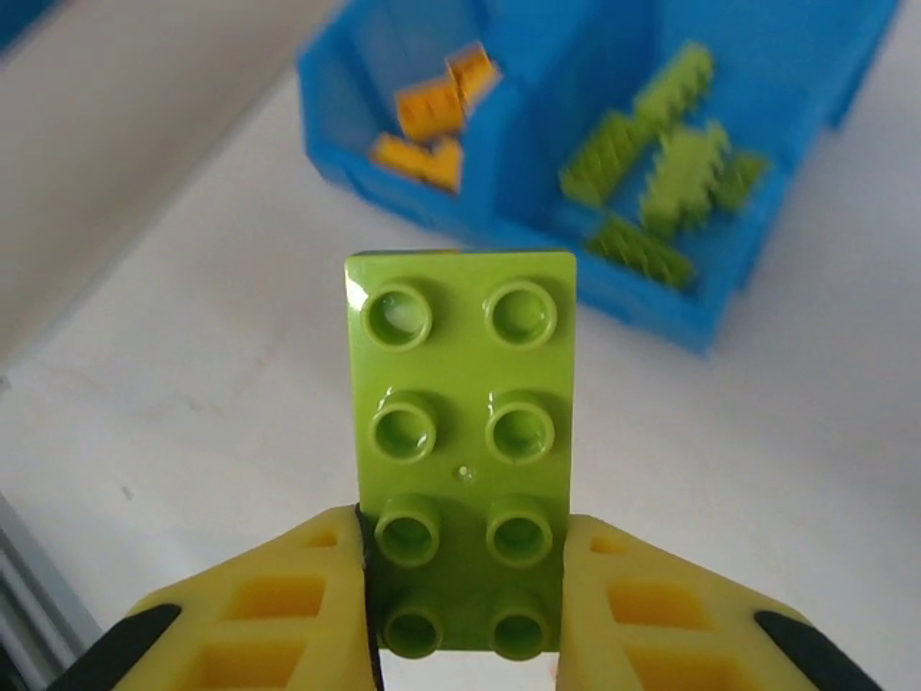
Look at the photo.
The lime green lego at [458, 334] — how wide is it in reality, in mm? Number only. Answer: 31
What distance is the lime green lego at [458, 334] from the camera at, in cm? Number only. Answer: 8.0
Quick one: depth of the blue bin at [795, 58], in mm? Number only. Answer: 370
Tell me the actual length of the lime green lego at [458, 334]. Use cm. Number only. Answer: 6.0
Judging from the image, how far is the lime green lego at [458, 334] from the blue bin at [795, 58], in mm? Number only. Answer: 411
